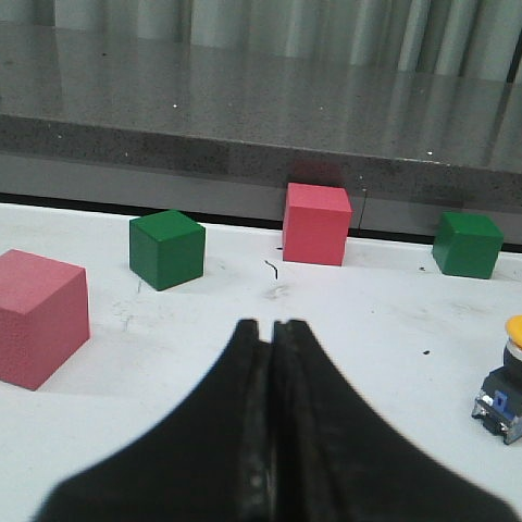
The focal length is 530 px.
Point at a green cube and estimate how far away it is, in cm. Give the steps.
Location: (166, 241)
Opposite edges: (167, 211), (167, 287)
Apparent span = 287 - 211 = 76 px
True span: about 6.9 cm
Distance = focal length * true span / apparent span = 530 * 6.9 / 76 = 48.1 cm
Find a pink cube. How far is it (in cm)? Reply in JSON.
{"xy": [17, 312], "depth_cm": 31.4}
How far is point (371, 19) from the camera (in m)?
1.09
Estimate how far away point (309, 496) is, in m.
0.07
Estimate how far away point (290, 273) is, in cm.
50.8
